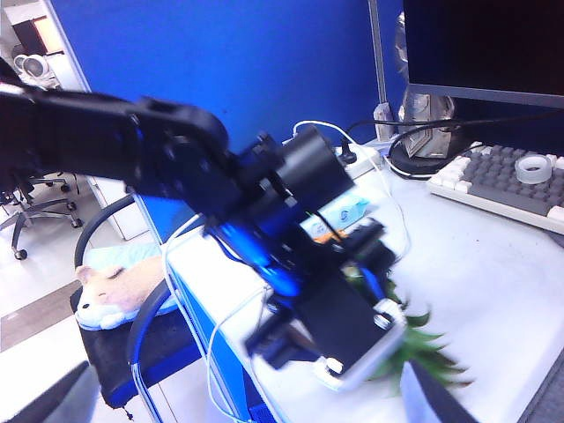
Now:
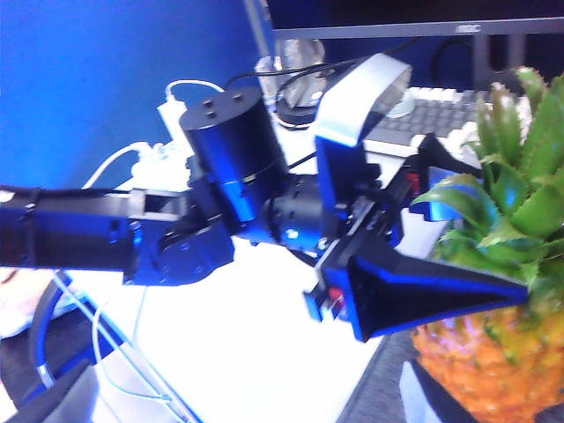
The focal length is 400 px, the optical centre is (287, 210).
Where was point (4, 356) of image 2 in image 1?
[98, 346]
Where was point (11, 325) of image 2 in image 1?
[109, 319]
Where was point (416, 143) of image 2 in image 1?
[553, 215]
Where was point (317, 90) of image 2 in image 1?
[441, 143]
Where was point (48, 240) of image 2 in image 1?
moved
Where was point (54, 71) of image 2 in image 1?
[202, 102]
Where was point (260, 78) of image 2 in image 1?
[377, 125]
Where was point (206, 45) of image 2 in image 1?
[332, 89]
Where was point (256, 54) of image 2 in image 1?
[376, 100]
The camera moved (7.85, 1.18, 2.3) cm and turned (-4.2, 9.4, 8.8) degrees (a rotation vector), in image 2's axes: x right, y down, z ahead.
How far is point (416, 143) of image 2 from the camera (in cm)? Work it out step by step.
In image 1: (553, 215)
Lens distortion: small
With the camera's turn undone = (553, 215) rotated by (4.2, -9.4, -8.8) degrees = (464, 154)
Parallax in x = 464 - 416 = 48 px
Pixels from centre = 464 - 287 = 177 px
Depth = (focal length * move right - pixels from centre * move ahead) / parallax = (400 * 7.85 - 177 * 2.3) / 48 = (3140 - 407.1) / 48 = 2732.9 / 48 = 56.9 cm
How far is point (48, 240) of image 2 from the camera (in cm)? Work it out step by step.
In image 1: it moved, so can't triangulate
Depth by eye: about 26.7 cm
